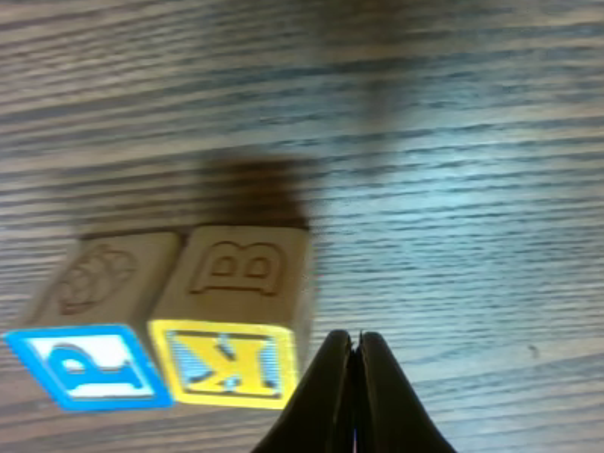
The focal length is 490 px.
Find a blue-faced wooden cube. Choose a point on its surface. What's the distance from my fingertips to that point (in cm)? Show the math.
Where the fingertips would meet: pixel (351, 359), depth ≈ 9.5 cm
Blue-faced wooden cube: pixel (79, 344), depth ≈ 10.5 cm
Ahead = object depth − fingertip depth = 10.5 − 9.5 = 1.0 cm
Right of the fingertips ≈ -5.8 cm
Down from the fingertips ≈ 0.1 cm
Straight-line distance = √(ahead² + right² + down²) = √(1.0² + (-5.8)² + 0.1²) = 5.9 cm
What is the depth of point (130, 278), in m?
0.112
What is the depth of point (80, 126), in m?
0.109
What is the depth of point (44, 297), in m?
0.111
